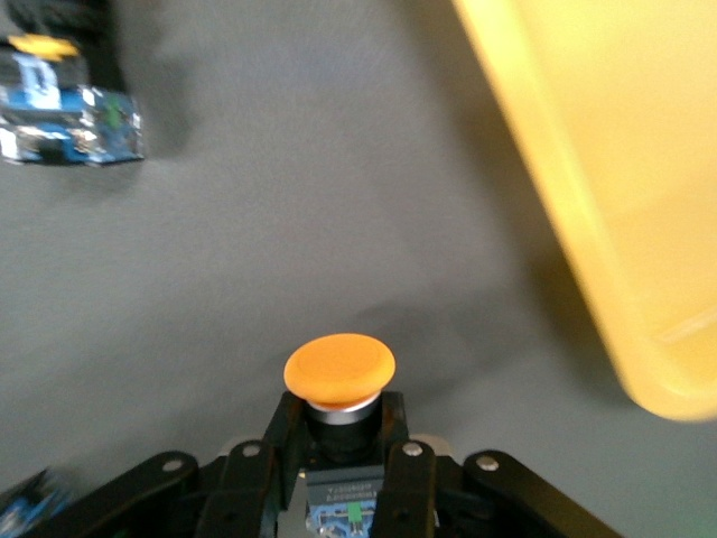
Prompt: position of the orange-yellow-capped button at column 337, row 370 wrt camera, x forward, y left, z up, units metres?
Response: (0.144, 0.008, -0.033)

